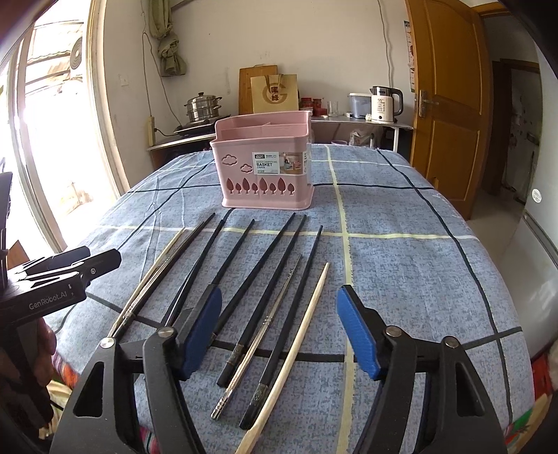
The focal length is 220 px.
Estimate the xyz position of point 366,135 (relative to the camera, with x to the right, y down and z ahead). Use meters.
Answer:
(0.655, -0.727, 1.362)

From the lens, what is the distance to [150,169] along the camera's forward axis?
1.39 meters

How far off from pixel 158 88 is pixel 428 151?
6.761 feet

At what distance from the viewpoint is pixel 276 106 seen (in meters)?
1.27

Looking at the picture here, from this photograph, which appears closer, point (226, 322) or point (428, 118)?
point (226, 322)

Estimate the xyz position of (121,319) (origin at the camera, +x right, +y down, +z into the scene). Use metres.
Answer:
(-0.165, 0.090, 0.170)

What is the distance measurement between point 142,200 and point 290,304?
41.9cm

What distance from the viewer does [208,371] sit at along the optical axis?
136 mm

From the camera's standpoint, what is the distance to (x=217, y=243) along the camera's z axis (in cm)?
26.5

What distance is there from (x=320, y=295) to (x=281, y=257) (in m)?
0.07

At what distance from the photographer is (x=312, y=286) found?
0.20 metres

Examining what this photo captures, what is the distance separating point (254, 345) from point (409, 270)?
0.17 meters

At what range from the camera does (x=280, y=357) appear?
0.471 feet

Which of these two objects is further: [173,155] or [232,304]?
[173,155]

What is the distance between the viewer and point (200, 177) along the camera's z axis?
1.542 feet

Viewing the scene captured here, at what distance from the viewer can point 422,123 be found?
3.245 feet

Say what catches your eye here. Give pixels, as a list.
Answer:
- wooden door (450, 98)

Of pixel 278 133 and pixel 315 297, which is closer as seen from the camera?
pixel 315 297
